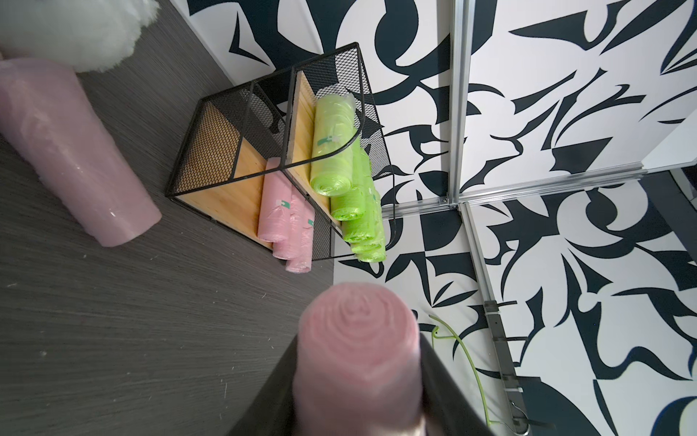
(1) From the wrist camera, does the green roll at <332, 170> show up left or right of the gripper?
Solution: Left.
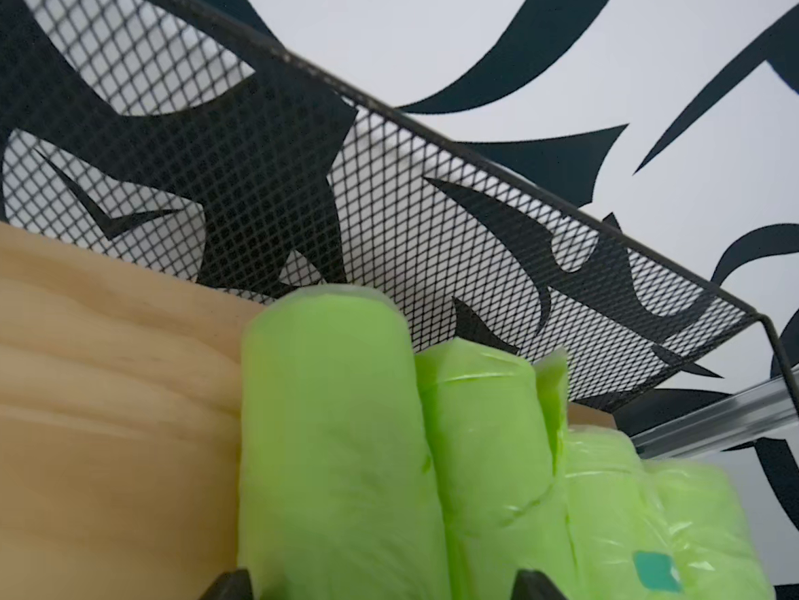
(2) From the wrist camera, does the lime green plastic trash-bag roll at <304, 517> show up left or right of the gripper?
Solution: Left.
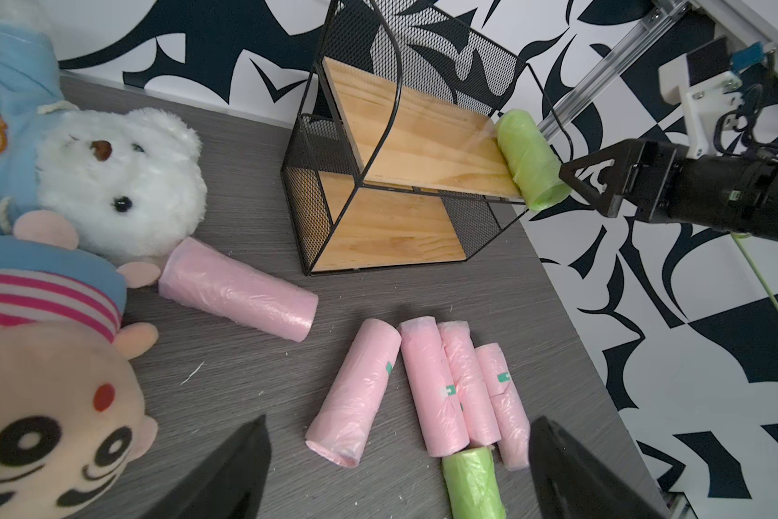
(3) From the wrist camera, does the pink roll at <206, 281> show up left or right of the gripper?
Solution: Left.
